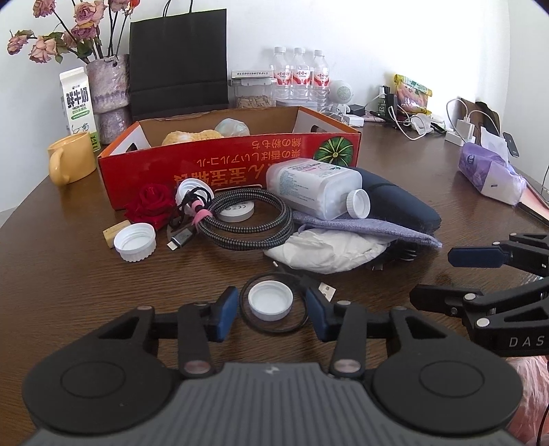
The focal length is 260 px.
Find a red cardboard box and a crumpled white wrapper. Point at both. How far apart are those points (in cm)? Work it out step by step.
Red cardboard box: at (233, 164), depth ~ 28.2 cm
Crumpled white wrapper: at (325, 251), depth ~ 19.0 cm
Gap across the image ~ 12.3 cm
Depth gap = 28.2 - 19.0 = 9.2 cm
Total distance = sqrt(gap across the image**2 + depth gap**2) = sqrt(12.3**2 + 9.2**2) = 15.4 cm
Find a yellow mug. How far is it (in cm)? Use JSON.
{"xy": [68, 161], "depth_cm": 33.3}
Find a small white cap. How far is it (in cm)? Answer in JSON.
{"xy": [271, 303], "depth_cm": 15.9}
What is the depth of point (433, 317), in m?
0.16
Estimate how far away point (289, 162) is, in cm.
27.4
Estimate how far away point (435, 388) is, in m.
0.04
